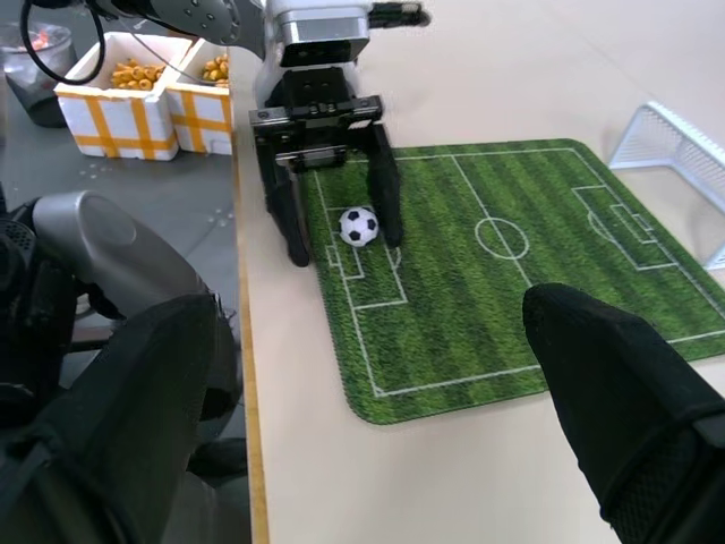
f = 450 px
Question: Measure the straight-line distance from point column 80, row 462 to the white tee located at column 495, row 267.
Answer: white tee not found

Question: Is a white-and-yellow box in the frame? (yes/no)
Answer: yes

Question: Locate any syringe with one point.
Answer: not in view

